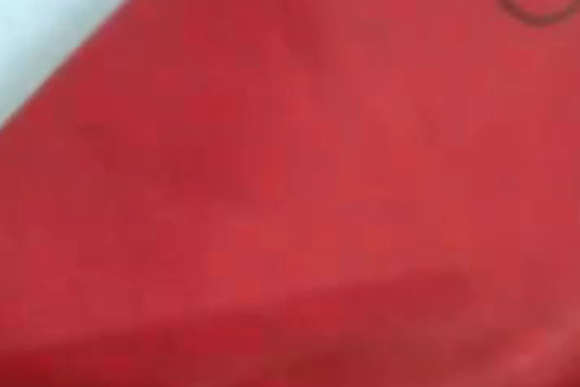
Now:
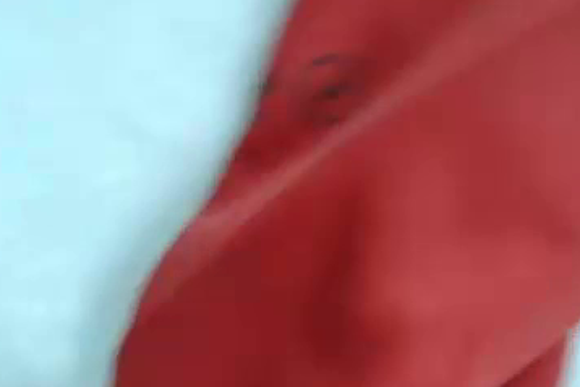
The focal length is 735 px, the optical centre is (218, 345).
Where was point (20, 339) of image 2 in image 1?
out of view
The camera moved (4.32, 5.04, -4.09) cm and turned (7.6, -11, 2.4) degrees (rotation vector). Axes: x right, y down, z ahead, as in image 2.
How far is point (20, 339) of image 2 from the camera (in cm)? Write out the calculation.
Match in image 1: out of view, so can't triangulate
Depth by eye ≈ 16.2 cm
